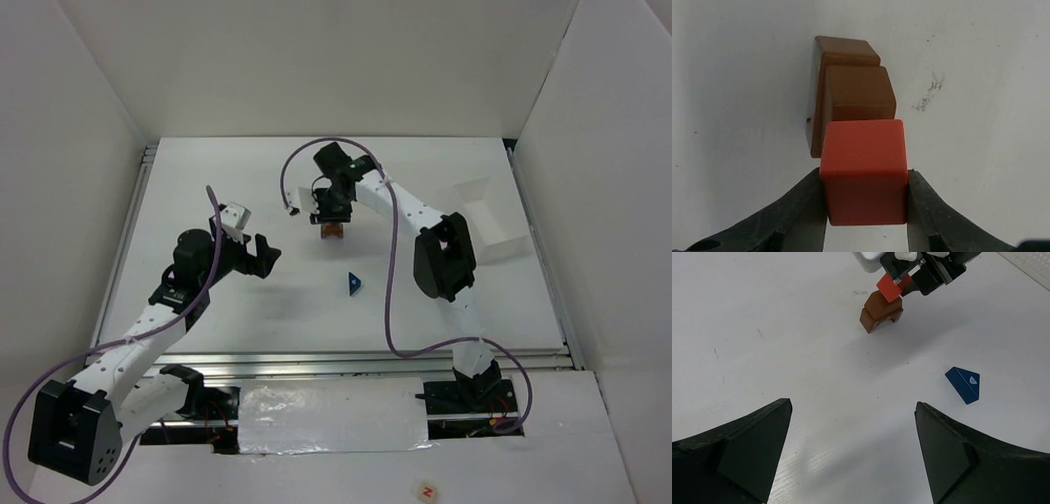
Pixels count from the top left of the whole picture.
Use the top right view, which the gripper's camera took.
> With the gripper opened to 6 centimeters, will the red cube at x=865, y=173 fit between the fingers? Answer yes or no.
yes
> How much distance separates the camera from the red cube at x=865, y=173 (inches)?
The depth is 5 inches.
